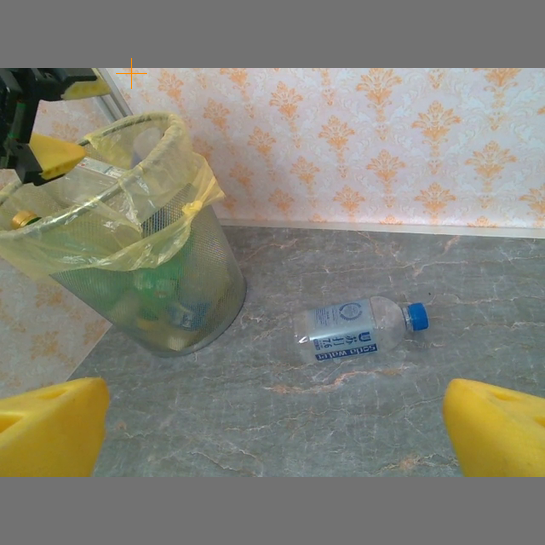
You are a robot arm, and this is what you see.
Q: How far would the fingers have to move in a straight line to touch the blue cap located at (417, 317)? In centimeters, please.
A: 34.2 cm
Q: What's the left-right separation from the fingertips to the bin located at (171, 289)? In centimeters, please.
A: left by 14.0 cm
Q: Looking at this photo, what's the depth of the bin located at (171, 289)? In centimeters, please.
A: 44.0 cm
